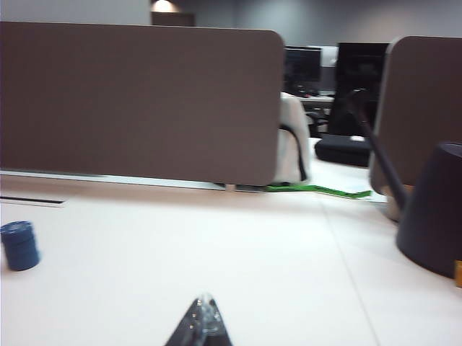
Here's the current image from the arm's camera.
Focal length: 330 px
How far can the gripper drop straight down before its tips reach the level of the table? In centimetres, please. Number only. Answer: 20.1
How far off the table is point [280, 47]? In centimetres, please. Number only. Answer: 31.0
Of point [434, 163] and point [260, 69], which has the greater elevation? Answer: point [260, 69]
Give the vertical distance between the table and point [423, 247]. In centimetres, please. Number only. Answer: 2.7
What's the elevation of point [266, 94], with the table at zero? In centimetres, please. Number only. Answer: 22.1
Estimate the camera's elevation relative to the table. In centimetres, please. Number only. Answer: 26.5
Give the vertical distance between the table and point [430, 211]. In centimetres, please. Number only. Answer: 8.0
